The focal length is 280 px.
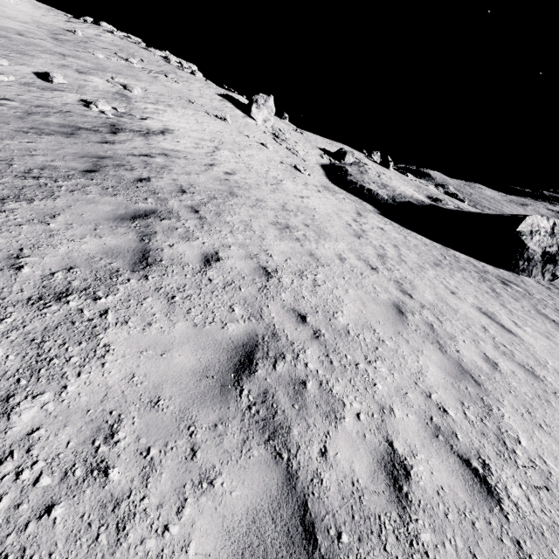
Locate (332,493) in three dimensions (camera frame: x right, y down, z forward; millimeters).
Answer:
(462, 1873, 2441)

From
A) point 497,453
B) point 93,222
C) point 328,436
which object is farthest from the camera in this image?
point 93,222

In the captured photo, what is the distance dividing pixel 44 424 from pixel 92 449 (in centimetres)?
44

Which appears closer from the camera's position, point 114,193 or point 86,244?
point 86,244

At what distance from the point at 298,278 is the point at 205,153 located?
39.9 ft

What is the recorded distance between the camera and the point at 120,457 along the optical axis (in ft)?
7.20

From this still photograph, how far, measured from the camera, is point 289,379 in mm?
3369

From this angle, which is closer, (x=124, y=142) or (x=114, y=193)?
(x=114, y=193)

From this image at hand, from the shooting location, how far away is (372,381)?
3773mm

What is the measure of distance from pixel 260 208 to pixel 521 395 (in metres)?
7.98

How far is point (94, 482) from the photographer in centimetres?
202

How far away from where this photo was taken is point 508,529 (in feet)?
8.66

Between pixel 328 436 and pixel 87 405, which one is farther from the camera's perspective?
pixel 328 436

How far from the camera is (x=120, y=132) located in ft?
40.1

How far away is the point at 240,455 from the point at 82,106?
17207 millimetres

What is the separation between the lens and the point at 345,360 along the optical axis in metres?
3.96

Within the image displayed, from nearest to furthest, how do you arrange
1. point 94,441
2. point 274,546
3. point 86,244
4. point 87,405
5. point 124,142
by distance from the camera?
point 274,546, point 94,441, point 87,405, point 86,244, point 124,142

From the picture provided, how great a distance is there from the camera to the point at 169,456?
2303 mm

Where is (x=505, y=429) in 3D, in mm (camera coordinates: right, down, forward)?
(3157, 2095, 3908)

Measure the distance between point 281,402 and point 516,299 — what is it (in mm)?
15084

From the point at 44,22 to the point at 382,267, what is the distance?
40073mm

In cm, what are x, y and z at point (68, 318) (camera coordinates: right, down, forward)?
(-236, 43, 312)

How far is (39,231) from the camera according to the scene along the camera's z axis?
14.0 ft
